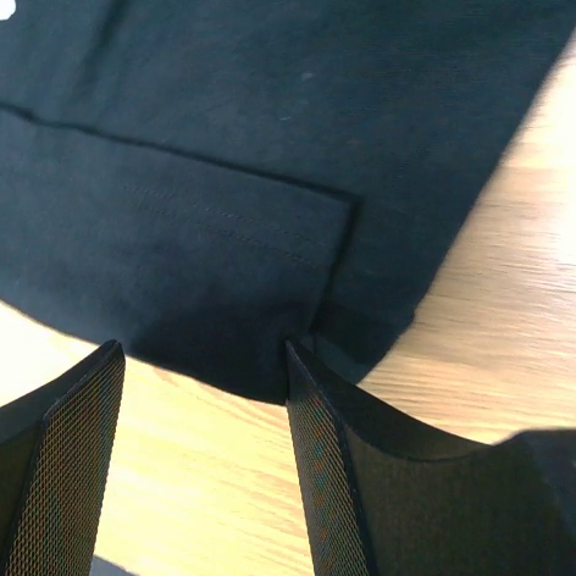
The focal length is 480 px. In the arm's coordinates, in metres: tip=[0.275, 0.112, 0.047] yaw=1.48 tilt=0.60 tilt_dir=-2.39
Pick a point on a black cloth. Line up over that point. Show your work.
Black cloth: pixel (198, 178)
Going straight down, the gripper lands at: (227, 320)
Gap right in the picture: about -0.012 m
Gap up in the picture: about 0.046 m
Picture right, in the arm's axes = (cos(yaw), sin(yaw)) = (cos(1.48), sin(1.48)) = (0.091, 0.996)
Picture up, in the arm's axes = (-sin(yaw), cos(yaw)) = (-0.996, 0.091)
Move = gap right * picture right + gap up * picture up = -0.012 * (0.091, 0.996) + 0.046 * (-0.996, 0.091) = (-0.047, -0.008) m
Target = tip + move = (0.275, 0.112) + (-0.047, -0.008) = (0.228, 0.104) m
Length of the move = sqrt((-0.047)^2 + (-0.008)^2) = 0.048 m
Lined up already (within 0.02 m)? 0.048 >= 0.02, so no
